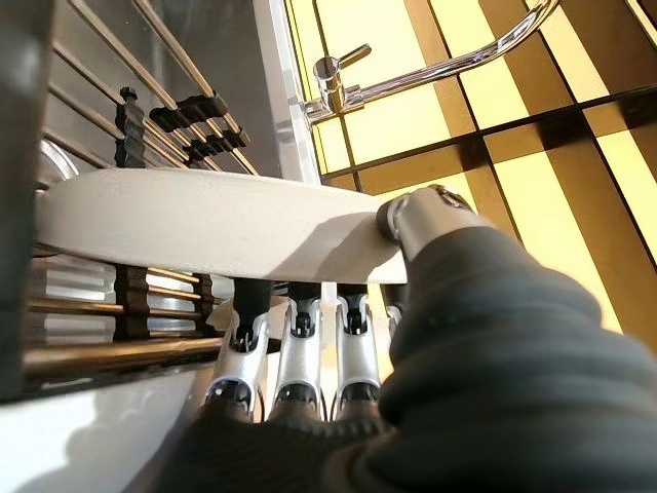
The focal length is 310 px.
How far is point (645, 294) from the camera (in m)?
0.460
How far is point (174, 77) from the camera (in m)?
0.560
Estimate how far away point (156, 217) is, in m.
0.096
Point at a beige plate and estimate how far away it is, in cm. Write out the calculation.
Pixel: (229, 225)
Edges: (218, 274), (227, 173)
Span in pixels = sqrt((227 - 218)^2 + (274 - 173)^2) = 101 px
Actual span ≈ 3.1 cm
Depth = focal length * actual span / span in pixels = 310 * 3.1 / 101 = 9.5 cm
